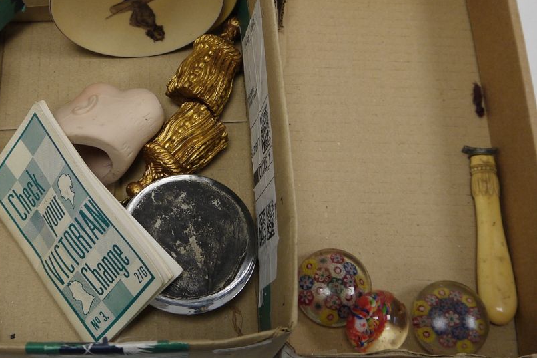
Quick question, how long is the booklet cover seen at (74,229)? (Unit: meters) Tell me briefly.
Along its longest axis, the booklet cover seen at (74,229) measures 0.165 meters.
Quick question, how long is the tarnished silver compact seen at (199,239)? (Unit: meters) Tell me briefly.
Along its longest axis, the tarnished silver compact seen at (199,239) measures 0.109 meters.
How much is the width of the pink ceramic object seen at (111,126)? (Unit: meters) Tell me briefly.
The breadth of the pink ceramic object seen at (111,126) is about 0.073 meters.
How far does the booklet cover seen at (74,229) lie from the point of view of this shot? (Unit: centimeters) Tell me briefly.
From the lens, the booklet cover seen at (74,229) is about 65.5 centimeters away.
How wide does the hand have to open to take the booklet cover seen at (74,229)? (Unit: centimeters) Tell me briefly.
Measured across, the booklet cover seen at (74,229) comes to 8.0 centimeters.
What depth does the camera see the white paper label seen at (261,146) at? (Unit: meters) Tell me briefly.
The white paper label seen at (261,146) lies at roughly 0.699 meters from the camera.
